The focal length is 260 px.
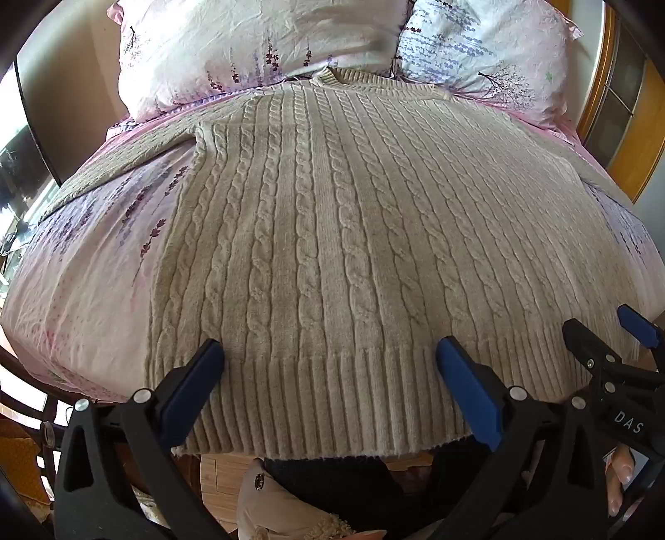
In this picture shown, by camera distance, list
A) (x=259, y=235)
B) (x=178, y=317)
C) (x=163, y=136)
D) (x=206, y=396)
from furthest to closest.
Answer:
(x=163, y=136)
(x=259, y=235)
(x=178, y=317)
(x=206, y=396)

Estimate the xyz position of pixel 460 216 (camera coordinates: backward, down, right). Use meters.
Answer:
(-0.155, -0.038, 0.088)

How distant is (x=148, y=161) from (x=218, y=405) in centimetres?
28.6

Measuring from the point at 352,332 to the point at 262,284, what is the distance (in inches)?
2.02

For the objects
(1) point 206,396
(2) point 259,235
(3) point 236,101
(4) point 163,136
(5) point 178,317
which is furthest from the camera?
(3) point 236,101

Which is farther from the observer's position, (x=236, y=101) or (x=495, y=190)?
(x=236, y=101)

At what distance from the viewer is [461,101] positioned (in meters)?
0.306

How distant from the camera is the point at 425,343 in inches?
4.25

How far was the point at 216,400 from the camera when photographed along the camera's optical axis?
0.095 m

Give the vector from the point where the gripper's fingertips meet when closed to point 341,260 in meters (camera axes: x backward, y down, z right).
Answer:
(-0.002, -0.040, 0.006)

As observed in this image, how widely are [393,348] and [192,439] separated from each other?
0.333 ft

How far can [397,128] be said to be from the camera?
0.231 m

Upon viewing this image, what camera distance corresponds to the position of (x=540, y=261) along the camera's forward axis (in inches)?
5.34

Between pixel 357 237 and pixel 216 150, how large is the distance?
16.8cm

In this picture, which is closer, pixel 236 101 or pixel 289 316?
pixel 289 316

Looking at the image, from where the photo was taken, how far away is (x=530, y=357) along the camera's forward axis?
0.330ft

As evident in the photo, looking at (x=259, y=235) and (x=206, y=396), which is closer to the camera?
(x=206, y=396)

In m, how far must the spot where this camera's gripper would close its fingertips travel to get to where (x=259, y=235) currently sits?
0.071

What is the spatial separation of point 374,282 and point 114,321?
16.3cm

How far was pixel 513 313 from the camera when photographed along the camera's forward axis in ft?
0.377

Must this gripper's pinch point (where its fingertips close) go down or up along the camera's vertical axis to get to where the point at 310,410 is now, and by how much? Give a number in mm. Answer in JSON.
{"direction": "down", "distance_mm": 23}

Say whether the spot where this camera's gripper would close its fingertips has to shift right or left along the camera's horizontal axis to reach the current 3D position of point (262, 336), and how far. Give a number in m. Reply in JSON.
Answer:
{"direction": "left", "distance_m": 0.032}

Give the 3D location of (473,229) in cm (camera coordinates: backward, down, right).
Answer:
(-14.9, -2.8, 9.5)

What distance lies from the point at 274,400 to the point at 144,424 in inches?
2.29

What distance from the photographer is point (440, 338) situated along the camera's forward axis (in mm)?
110

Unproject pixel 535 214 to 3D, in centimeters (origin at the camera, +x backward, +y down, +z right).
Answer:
(-16.4, -5.0, 17.5)

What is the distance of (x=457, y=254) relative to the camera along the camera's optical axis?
13.7 cm
